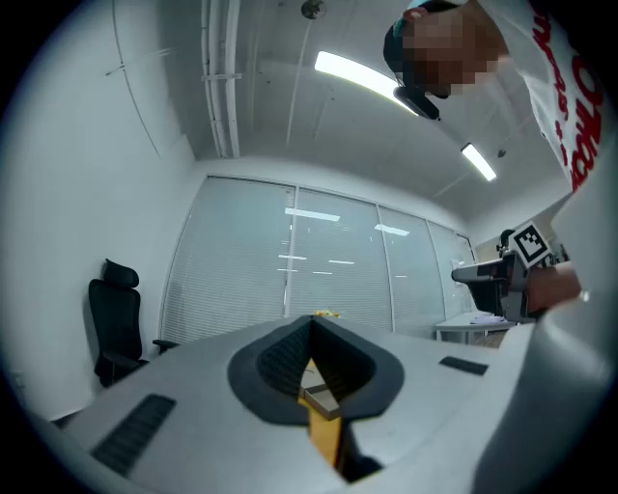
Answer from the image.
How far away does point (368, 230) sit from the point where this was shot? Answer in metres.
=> Point (368, 230) sits 1.58 m from the camera.
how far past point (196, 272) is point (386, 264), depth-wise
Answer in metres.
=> Depth-wise, point (386, 264) exceeds point (196, 272) by 0.43 m.
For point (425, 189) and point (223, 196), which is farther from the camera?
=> Of point (425, 189) and point (223, 196), the more distant from the viewpoint is point (425, 189).
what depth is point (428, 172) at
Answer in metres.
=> The camera sees point (428, 172) at a depth of 2.25 m.
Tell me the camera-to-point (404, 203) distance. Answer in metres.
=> The range from the camera to point (404, 203) is 1.97 m.
